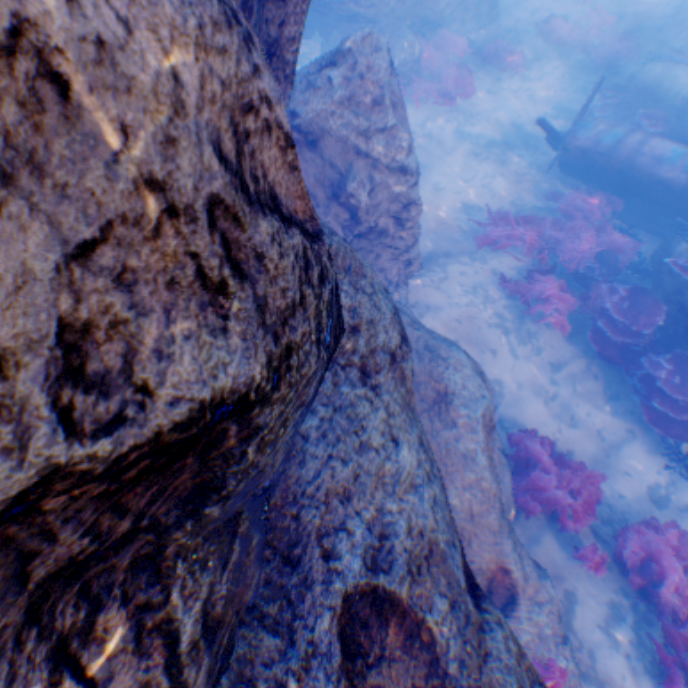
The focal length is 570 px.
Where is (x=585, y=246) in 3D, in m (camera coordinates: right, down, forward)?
(4.75, -1.97, 11.14)

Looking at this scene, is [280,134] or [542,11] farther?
[542,11]

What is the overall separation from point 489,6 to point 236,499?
2072 cm

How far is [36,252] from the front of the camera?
135 cm

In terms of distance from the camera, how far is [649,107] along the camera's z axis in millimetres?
14682

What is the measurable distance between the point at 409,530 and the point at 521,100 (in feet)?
53.0

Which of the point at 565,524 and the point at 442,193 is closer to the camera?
the point at 565,524

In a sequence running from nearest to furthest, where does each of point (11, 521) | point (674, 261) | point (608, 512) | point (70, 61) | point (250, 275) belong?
point (70, 61), point (11, 521), point (250, 275), point (608, 512), point (674, 261)

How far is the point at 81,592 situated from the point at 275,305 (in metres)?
1.16

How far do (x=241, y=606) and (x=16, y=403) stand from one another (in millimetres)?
1525

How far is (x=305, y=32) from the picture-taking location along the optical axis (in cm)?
1653

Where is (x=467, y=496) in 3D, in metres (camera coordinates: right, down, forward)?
(1.31, 1.57, 6.33)

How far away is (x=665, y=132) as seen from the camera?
1317cm

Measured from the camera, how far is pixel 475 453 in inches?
255

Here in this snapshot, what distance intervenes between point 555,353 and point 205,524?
9.26 meters

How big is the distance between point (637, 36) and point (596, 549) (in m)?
16.5

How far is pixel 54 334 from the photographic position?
1.41 m

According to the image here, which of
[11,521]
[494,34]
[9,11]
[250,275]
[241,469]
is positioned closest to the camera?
[9,11]

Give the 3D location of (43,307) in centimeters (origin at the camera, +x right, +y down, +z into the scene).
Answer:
(-73, -10, 138)

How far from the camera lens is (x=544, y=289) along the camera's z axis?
10678mm

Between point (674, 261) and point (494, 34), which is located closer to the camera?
point (674, 261)

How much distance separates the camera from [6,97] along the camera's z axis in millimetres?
1252

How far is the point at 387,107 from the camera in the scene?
798cm
